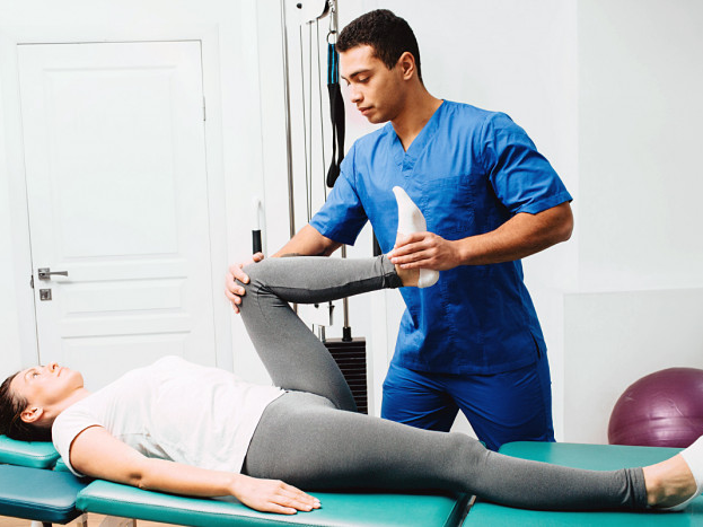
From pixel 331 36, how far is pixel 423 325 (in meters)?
1.23

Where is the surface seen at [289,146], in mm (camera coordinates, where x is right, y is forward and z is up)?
(-220, 2386, 415)

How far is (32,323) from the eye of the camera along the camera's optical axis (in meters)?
2.97

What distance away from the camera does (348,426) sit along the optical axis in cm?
132

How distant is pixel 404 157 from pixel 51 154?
6.41 feet

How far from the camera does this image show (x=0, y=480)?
146cm

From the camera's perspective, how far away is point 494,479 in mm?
1230

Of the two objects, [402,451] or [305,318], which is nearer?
[402,451]

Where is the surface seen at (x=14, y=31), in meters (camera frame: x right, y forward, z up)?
(-1.43, 2.87, 0.99)

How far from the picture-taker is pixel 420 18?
252 cm

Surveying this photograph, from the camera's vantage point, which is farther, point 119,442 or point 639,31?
point 639,31

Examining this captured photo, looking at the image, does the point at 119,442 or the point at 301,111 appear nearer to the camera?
the point at 119,442

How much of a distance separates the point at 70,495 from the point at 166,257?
174 cm

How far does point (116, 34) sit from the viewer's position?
2890mm

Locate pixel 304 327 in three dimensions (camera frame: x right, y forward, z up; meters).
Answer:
(-0.11, 1.54, -0.15)

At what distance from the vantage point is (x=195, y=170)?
9.83 feet

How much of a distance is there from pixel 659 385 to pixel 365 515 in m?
1.25

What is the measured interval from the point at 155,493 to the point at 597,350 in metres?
1.70

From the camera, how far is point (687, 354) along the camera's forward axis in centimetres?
242

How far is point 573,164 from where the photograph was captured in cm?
247

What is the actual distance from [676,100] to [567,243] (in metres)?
0.64

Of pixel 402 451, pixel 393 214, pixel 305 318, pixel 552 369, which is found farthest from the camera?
pixel 552 369

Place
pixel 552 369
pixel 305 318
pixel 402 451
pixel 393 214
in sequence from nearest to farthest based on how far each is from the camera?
pixel 402 451 < pixel 393 214 < pixel 305 318 < pixel 552 369
